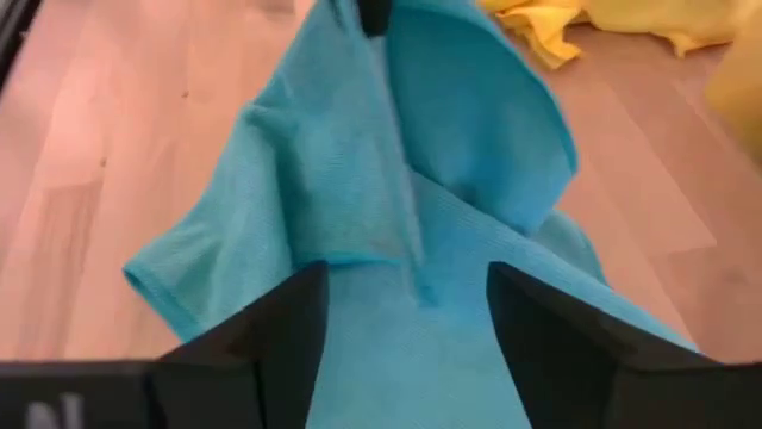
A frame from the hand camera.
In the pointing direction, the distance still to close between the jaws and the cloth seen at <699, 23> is 23.6 cm.
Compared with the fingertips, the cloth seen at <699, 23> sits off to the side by 23.7 cm right.
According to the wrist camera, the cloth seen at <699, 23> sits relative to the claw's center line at 9.0 cm up.
